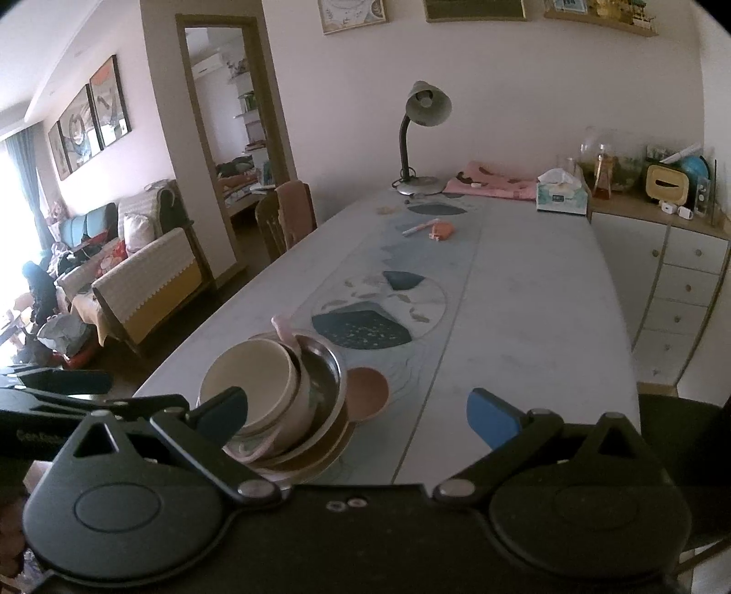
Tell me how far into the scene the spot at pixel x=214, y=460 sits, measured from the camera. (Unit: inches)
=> Around 2.5 inches.
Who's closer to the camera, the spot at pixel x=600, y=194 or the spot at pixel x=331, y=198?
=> Closer: the spot at pixel x=600, y=194
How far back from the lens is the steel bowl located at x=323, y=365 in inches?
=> 14.7 inches.
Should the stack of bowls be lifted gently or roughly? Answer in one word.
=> Gently
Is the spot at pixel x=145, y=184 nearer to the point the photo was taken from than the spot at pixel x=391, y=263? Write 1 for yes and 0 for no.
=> 0
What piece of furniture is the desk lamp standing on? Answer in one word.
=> Table
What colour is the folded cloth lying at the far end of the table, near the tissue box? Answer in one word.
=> Pink
